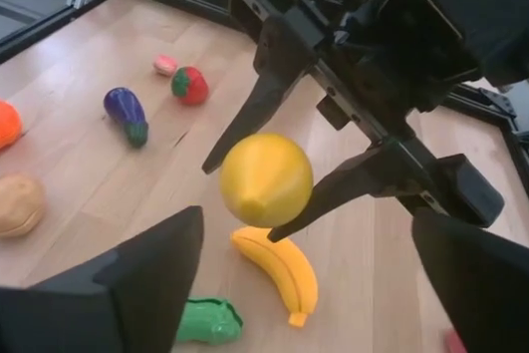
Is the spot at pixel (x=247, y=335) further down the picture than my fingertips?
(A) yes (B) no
(A)

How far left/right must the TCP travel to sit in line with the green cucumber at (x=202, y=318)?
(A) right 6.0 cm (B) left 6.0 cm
(B)

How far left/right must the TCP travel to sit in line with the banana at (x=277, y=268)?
left 0.5 cm

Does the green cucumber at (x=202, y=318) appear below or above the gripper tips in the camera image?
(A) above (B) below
(B)

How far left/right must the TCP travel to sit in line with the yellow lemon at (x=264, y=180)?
left 1.3 cm

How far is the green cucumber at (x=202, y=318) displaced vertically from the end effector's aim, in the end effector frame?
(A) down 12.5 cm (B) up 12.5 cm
(A)

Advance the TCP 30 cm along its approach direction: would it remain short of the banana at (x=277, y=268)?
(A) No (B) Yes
(A)

